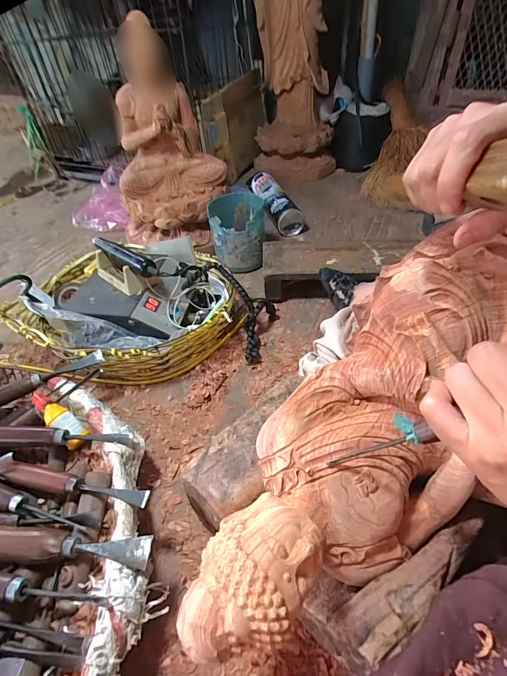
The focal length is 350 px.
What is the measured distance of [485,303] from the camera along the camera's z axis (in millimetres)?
262

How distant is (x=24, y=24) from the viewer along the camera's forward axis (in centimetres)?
83.3

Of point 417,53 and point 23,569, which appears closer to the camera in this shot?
point 23,569

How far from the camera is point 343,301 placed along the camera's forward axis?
532mm

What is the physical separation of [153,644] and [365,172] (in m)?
1.089

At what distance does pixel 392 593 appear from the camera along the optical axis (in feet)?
0.787

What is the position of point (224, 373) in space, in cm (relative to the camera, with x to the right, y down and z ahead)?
(-4.1, 5.0, 49.4)

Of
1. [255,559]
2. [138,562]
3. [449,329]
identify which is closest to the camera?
[255,559]

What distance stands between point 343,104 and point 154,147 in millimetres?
642

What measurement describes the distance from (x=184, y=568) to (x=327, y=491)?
0.611ft

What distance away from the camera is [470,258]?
0.858 ft

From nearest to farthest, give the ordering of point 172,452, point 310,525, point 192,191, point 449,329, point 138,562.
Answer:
point 310,525, point 449,329, point 138,562, point 172,452, point 192,191

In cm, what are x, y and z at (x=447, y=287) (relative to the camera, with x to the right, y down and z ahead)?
(14.0, -3.6, 25.1)

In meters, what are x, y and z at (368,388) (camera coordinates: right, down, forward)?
(0.095, 0.042, 0.287)

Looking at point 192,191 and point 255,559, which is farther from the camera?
point 192,191

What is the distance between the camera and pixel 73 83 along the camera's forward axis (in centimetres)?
100.8

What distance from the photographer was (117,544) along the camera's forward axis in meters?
0.292

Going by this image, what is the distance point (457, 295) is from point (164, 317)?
38.3 cm

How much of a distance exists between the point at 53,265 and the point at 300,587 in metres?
0.752

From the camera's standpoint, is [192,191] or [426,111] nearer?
[192,191]

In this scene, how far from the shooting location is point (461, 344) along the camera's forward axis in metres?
0.256

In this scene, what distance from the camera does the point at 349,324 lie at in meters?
0.449

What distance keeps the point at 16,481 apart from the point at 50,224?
28.46 inches
